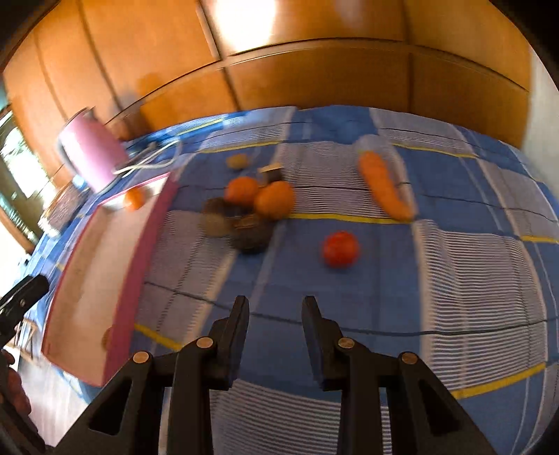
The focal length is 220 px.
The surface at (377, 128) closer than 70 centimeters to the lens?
Yep.
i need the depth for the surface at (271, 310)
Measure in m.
About 0.161 meters.
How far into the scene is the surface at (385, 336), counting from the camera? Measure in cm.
About 12.6 centimeters.
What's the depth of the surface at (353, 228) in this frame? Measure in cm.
About 19.5 centimeters.
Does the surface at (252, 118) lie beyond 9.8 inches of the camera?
Yep.
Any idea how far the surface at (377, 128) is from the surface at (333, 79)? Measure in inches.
About 6.4 inches.
